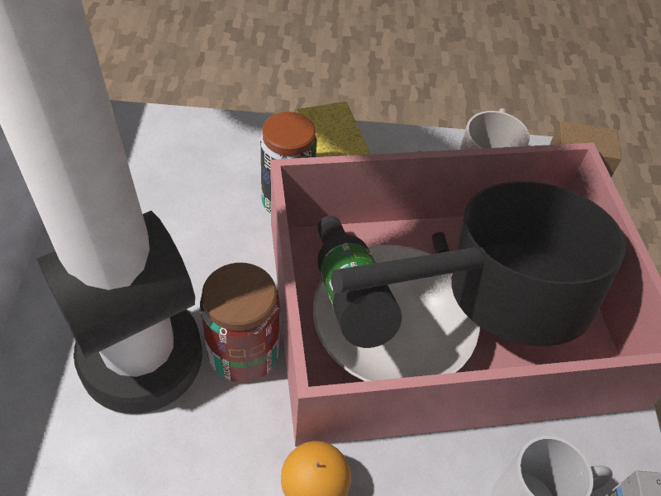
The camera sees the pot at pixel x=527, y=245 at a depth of 0.863 meters.
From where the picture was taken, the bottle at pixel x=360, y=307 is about 0.658 meters away.
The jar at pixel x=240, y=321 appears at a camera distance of 0.675 meters.
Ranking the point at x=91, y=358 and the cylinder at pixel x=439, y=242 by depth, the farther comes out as the cylinder at pixel x=439, y=242.
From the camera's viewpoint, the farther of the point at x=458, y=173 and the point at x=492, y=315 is the point at x=458, y=173.
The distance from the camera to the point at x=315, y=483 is 0.653 meters.
